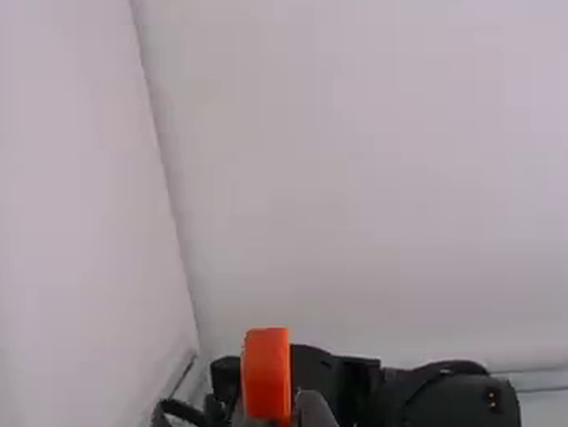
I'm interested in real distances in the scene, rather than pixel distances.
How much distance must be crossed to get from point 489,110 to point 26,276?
618 millimetres

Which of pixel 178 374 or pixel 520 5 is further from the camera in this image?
pixel 178 374

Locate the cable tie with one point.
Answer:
[264,372]

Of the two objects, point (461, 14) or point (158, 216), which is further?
point (158, 216)

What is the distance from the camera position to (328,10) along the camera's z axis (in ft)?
2.893

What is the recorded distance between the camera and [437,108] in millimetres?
895

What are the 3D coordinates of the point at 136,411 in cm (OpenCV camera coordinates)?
(-18.2, 24.3, 81.6)

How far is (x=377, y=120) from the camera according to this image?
0.917m

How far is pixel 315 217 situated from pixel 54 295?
0.428m

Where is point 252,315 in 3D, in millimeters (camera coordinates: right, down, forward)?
(-49, 160, 1045)

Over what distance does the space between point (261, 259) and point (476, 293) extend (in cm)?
32.4

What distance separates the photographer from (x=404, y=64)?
2.905 ft

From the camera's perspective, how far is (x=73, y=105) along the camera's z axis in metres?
0.742

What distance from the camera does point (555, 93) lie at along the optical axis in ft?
2.821

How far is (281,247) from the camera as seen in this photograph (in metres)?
1.003

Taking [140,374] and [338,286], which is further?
[338,286]

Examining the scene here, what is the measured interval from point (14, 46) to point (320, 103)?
42.7 cm

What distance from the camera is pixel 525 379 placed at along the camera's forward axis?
95.5cm
